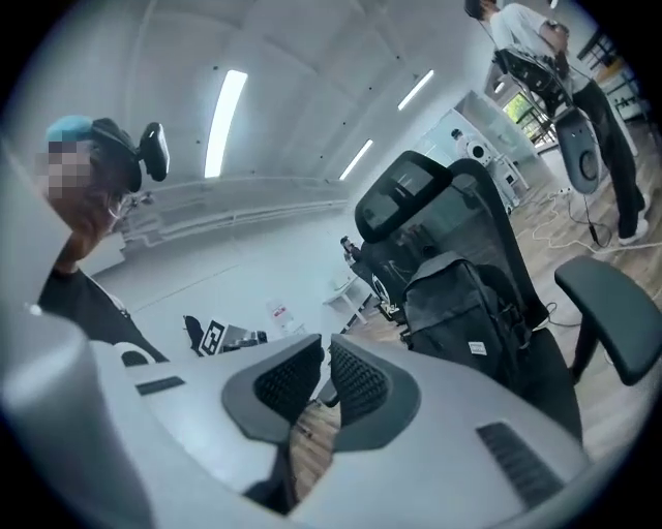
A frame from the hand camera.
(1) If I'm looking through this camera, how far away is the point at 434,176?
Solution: Its depth is about 370 mm.
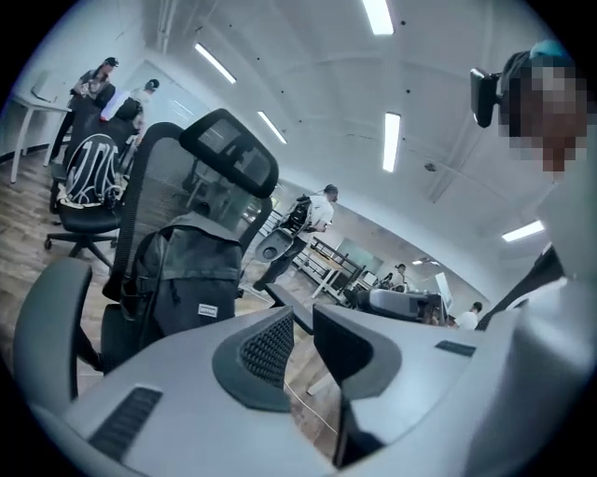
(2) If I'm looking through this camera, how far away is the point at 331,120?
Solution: Its depth is about 3012 mm.
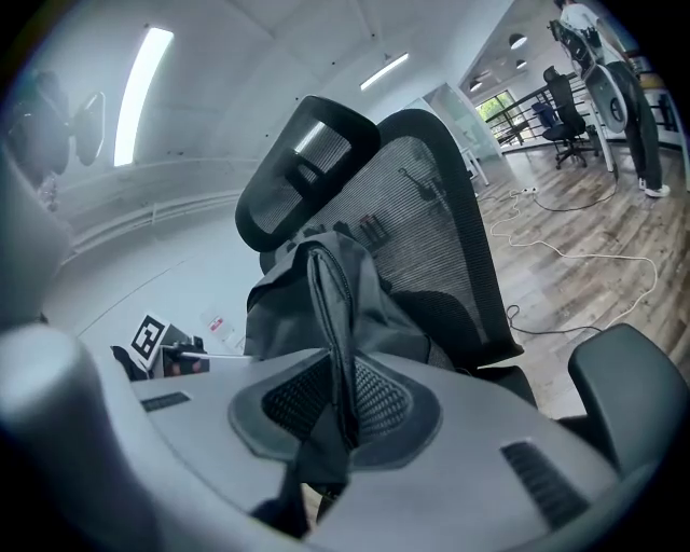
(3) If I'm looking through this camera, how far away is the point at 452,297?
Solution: Its depth is about 260 mm.
